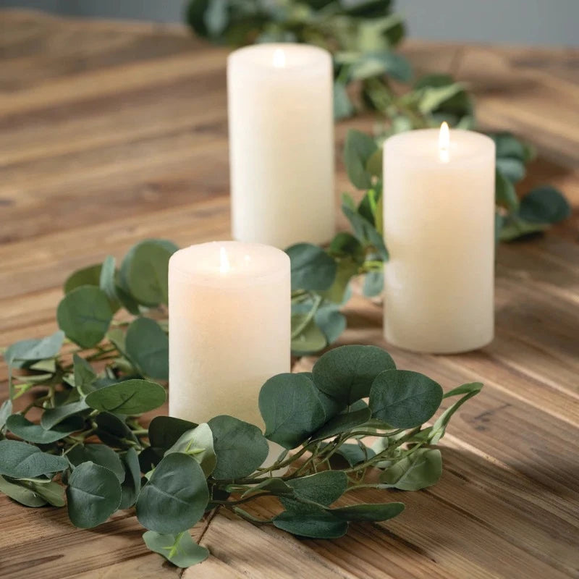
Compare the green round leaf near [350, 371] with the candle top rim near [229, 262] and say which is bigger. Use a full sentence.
The bigger of the two, the green round leaf near [350, 371] or the candle top rim near [229, 262], is the candle top rim.
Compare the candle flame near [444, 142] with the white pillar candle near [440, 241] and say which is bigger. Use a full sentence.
The bigger of the two, the candle flame near [444, 142] or the white pillar candle near [440, 241], is the white pillar candle.
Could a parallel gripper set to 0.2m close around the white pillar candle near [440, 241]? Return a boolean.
True
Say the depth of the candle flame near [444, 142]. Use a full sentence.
Relative to the camera, the candle flame near [444, 142] sits at a depth of 1.195m.
